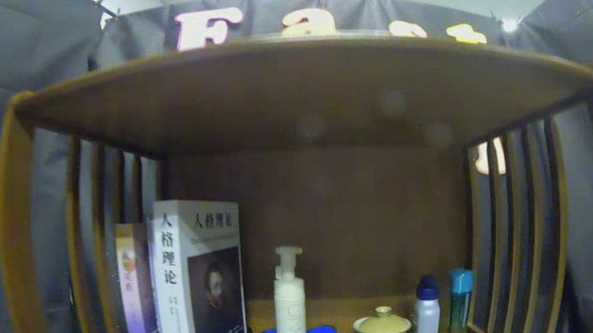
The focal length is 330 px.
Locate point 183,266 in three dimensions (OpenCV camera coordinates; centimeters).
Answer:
(-12.3, 12.0, 32.4)

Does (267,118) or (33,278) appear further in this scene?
(267,118)

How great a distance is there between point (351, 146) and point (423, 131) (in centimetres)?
13.3

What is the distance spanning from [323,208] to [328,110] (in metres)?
0.23

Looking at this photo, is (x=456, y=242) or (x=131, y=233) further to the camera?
(x=456, y=242)

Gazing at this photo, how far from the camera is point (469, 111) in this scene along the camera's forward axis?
12.79 inches

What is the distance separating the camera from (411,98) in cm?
30.1

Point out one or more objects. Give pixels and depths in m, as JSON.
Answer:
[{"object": "white pump bottle", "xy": [290, 306], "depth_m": 0.398}]

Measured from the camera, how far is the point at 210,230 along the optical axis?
1.283ft

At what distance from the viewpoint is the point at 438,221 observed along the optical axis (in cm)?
50.5

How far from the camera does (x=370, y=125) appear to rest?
0.40m

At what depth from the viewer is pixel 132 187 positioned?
1.428ft

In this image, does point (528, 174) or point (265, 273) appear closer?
point (528, 174)

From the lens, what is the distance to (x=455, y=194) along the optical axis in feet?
1.67

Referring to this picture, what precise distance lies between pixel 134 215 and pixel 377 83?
0.37 m

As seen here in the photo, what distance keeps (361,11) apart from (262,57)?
3.839 feet

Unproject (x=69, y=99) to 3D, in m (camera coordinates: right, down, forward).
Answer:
(-0.197, -0.081, 0.238)

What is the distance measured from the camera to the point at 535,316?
266 mm
